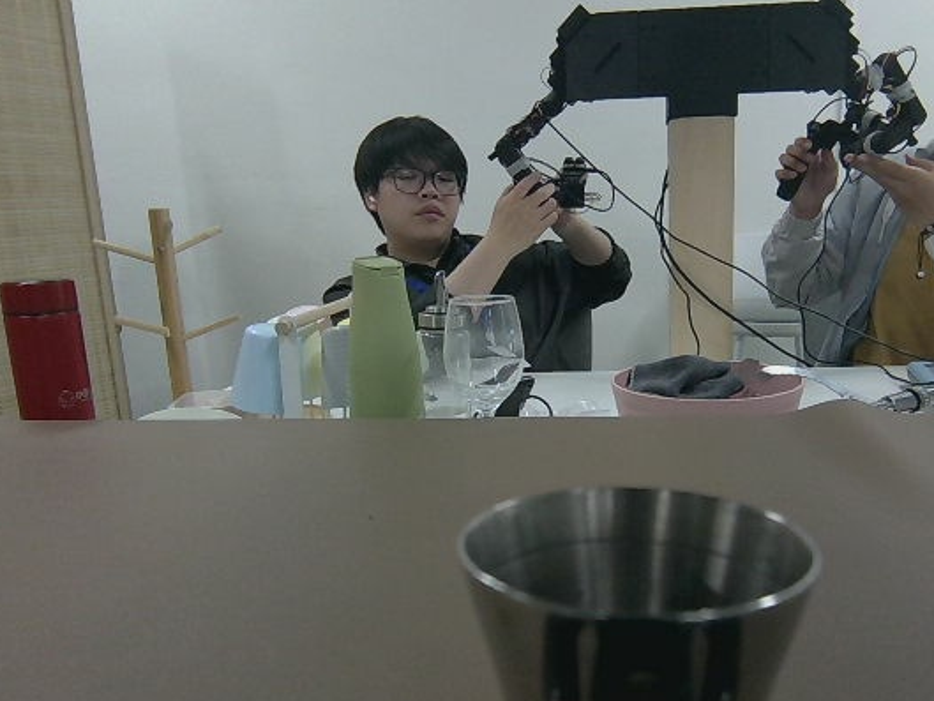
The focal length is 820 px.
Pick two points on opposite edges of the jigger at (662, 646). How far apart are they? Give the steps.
Physical size ≈ 6.1 cm
Edges: (489, 646), (786, 646)
Apparent size = 786 − 489 = 297 px
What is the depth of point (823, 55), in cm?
116.8
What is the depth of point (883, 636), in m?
0.338
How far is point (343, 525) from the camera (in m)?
0.475
